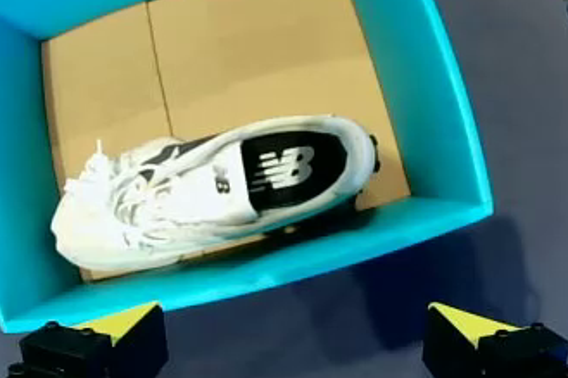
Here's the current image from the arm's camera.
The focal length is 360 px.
* **the shoe at (x=152, y=206) physical width:** 7.3 cm
* **camera-to-shoe at (x=152, y=206) distance:** 24.5 cm
